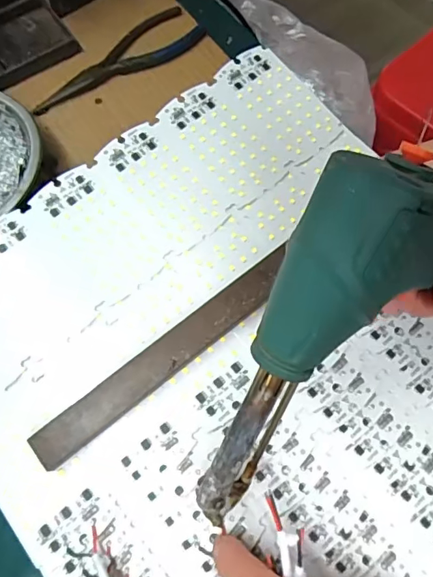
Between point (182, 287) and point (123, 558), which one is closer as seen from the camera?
point (123, 558)

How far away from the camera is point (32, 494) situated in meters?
0.25

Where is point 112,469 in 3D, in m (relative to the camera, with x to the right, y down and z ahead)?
(-0.054, 0.094, 0.257)

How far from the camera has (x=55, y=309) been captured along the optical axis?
28.2 centimetres

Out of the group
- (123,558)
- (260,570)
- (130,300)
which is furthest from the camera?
(130,300)

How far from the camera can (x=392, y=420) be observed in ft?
0.90

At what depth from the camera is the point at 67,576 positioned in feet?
0.80

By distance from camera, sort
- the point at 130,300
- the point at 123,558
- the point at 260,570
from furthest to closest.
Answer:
the point at 130,300 > the point at 123,558 > the point at 260,570

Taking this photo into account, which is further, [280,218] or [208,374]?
[280,218]

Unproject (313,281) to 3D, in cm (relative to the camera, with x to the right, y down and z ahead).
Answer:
(3.4, -0.3, 17.0)

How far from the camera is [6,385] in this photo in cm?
27.0

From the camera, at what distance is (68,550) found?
0.808ft

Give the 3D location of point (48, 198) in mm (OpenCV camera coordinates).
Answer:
(-105, -56, 298)

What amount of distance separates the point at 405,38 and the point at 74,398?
5.252 feet

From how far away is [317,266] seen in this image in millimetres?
168

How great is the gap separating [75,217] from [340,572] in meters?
0.24

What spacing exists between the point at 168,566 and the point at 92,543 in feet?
0.13

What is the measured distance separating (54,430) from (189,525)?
85 mm

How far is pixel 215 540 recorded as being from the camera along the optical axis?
0.25m

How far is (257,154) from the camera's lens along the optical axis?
310 mm

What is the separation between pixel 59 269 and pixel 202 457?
0.14 metres

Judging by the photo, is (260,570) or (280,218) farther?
(280,218)

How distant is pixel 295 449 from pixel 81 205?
0.19 meters
